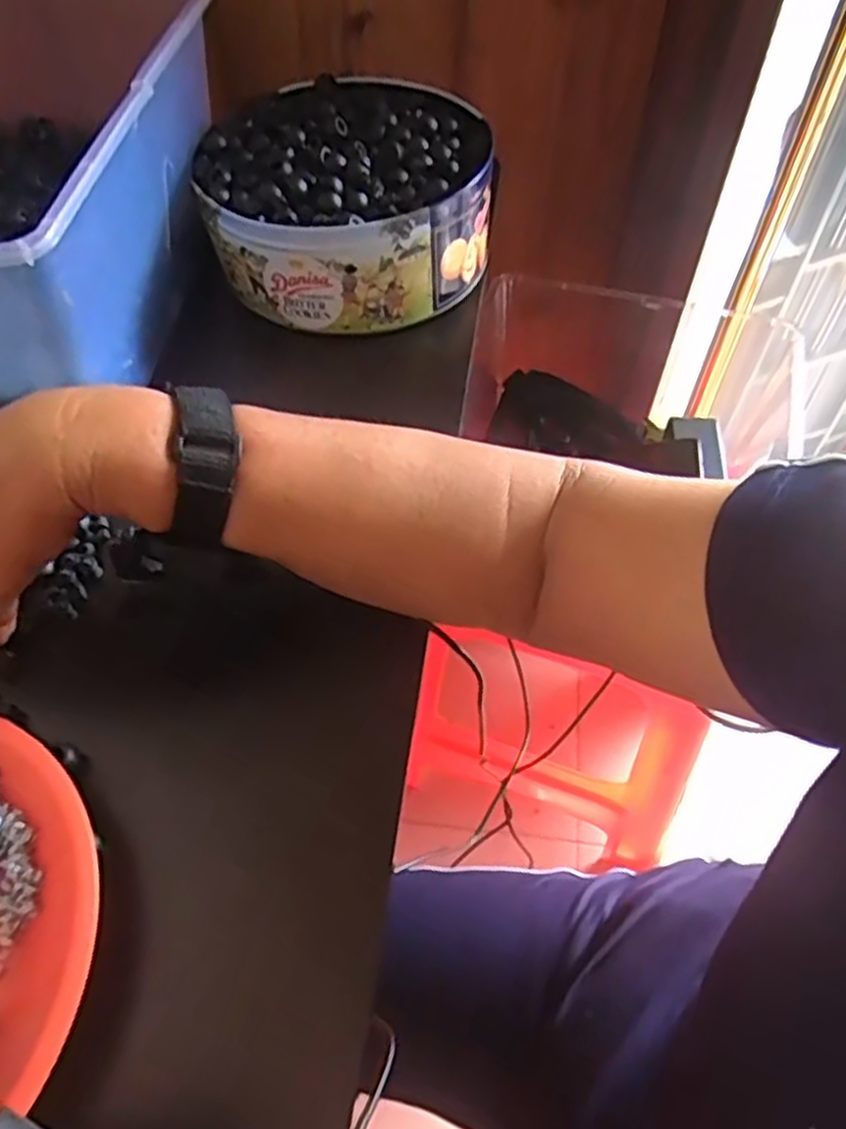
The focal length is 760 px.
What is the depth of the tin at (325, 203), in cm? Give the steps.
Edges: (191, 185), (493, 185)
Physical span ~ 20.3 cm
Span in pixels = 493 - 191 = 302 px
Distance = focal length * physical span / span in pixels = 760 * 20.3 / 302 = 51.1 cm
